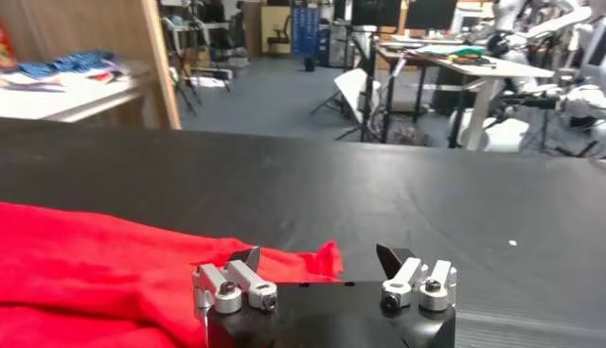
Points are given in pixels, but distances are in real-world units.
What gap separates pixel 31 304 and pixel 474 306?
34.9cm

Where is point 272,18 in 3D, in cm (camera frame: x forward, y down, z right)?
(653.7, -338.2, -68.8)

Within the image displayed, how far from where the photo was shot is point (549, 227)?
13.52 inches

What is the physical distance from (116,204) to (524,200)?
507mm

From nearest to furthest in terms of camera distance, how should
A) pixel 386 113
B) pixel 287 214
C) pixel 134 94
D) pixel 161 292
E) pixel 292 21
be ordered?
pixel 161 292 → pixel 287 214 → pixel 134 94 → pixel 386 113 → pixel 292 21

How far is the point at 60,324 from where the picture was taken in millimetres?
225

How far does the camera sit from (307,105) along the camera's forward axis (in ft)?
11.76

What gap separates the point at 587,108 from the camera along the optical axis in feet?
3.69

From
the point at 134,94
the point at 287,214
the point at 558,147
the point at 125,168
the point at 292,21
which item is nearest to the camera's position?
the point at 287,214

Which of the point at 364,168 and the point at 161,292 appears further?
the point at 364,168

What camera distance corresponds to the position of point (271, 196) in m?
0.40

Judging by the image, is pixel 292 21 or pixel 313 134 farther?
pixel 292 21

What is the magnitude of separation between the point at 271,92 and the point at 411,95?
1761 mm

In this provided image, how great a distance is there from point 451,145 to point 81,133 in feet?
7.04

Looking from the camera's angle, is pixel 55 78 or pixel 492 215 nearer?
pixel 492 215

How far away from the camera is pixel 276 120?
310.6cm

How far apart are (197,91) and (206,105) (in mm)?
749

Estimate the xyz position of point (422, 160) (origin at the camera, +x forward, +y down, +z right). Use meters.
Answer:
(0.488, -0.029, 0.185)

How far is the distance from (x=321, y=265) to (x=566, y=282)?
219mm

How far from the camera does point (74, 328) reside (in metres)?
0.22

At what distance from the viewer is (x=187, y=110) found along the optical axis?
3.39 metres

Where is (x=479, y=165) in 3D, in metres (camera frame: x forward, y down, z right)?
(0.475, -0.021, 0.268)

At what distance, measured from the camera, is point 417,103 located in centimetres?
309.6
